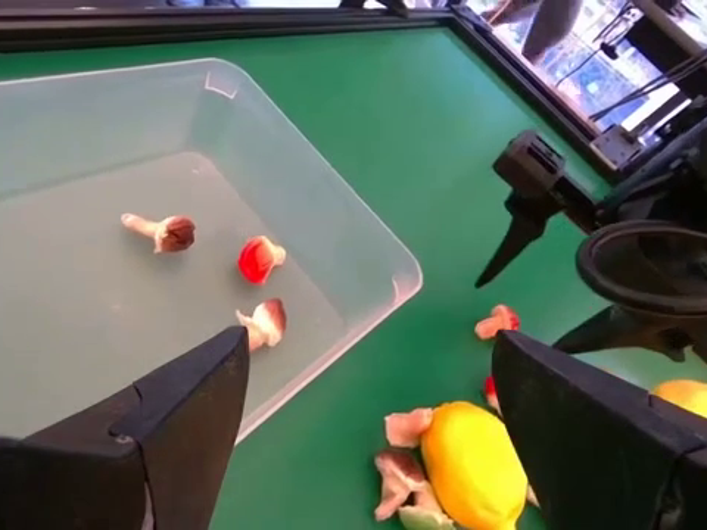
Point (604, 145) appears at a camera distance of 720 mm.
The image puts point (30, 457) at a depth of 41 mm.
Out of point (348, 364) and point (184, 470), the one further from the camera is point (348, 364).
The distance from the camera to point (395, 242) exceeds that to point (80, 292) by 41 mm.
